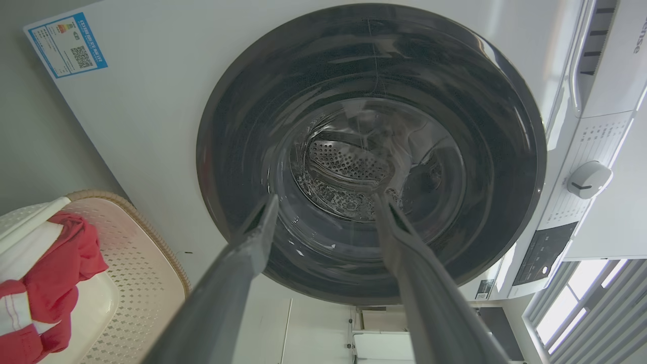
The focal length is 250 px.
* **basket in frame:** Yes
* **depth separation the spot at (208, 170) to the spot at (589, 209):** 5.9 cm
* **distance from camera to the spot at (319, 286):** 46.2 cm
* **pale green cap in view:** No
